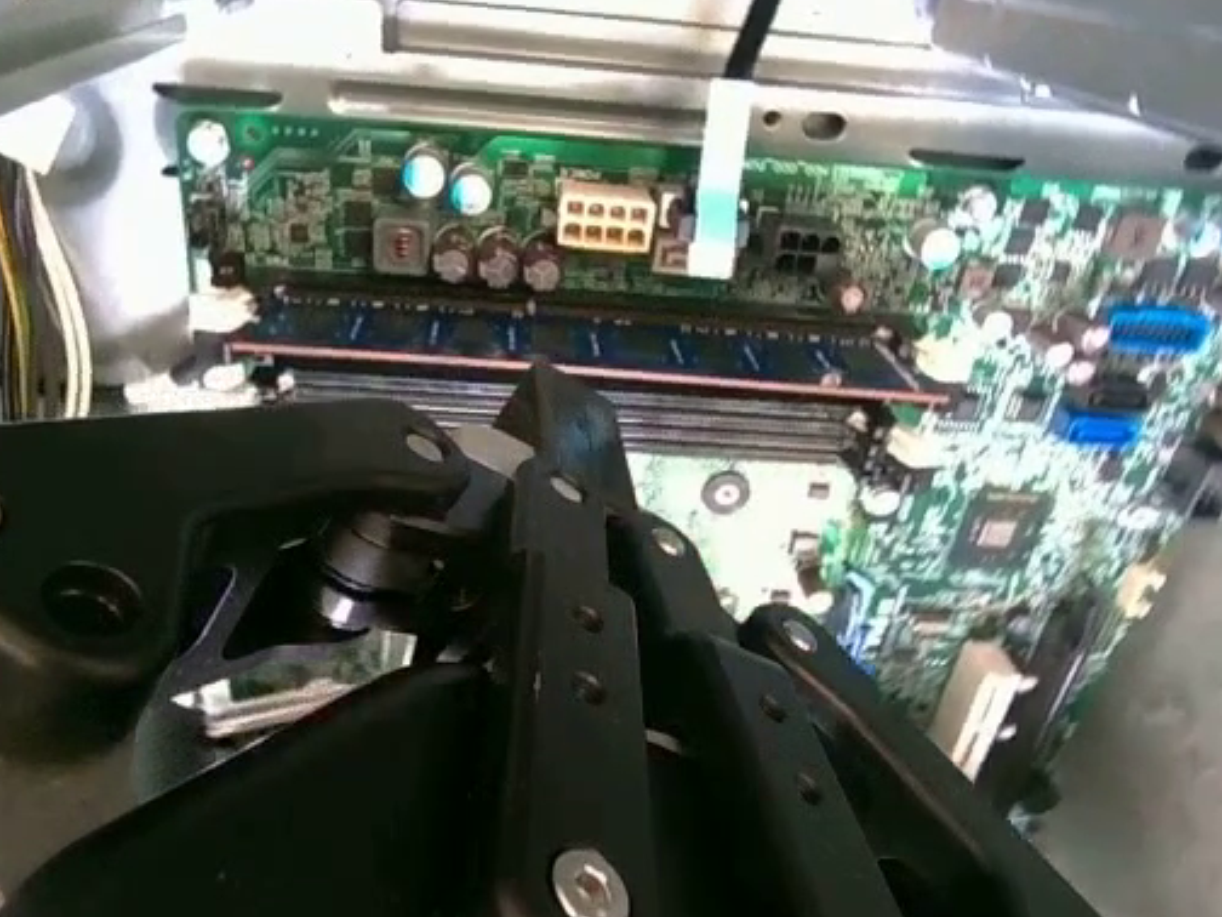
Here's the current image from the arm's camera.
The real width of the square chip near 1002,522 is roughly 22 millimeters.
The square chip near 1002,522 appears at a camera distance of 241 millimeters.
